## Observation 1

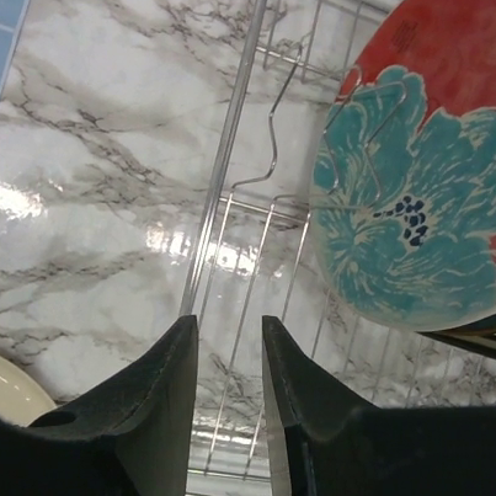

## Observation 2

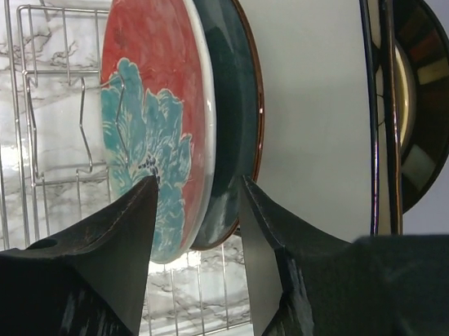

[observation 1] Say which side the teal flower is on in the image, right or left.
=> Right.
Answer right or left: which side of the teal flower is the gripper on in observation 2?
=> Right.
